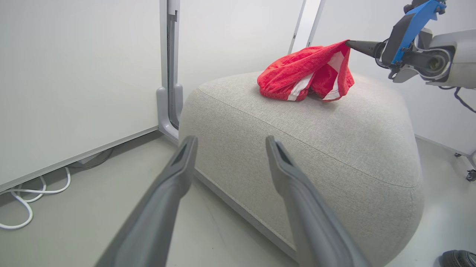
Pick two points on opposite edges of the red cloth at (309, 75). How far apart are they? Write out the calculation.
True size ≈ 18.7 cm
Endpoints: (258, 85), (348, 69)
Size in pixels = √((348 - 258)² + (85 - 69)²) = 91 px
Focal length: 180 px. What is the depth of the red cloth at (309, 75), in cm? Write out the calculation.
Depth = focal length × true size / size in pixels = 180 × 18.7 / 91 = 37.0 cm
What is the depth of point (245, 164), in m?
0.393
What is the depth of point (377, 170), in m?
0.282
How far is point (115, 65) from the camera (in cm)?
53.0
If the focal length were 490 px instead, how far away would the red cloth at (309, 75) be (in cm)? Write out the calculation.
Depth = focal length × true size / size in pixels = 490 × 18.7 / 91 = 100.7 cm
